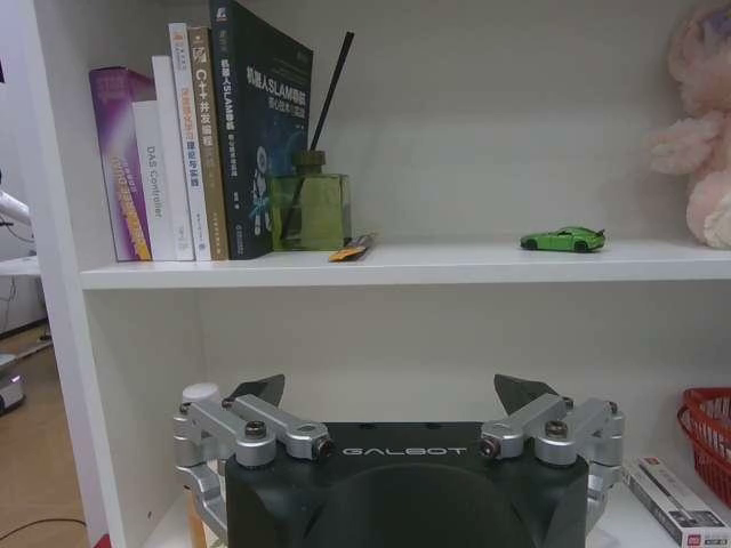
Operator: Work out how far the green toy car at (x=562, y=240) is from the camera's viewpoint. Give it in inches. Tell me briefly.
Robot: The green toy car at (x=562, y=240) sits about 17.9 inches away.
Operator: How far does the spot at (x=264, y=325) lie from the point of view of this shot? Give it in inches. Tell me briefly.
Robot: The depth is 27.4 inches.
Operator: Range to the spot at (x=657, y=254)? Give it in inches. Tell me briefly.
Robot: 17.0 inches, roughly.
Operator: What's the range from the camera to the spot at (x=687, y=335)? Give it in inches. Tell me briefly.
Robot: 25.3 inches.
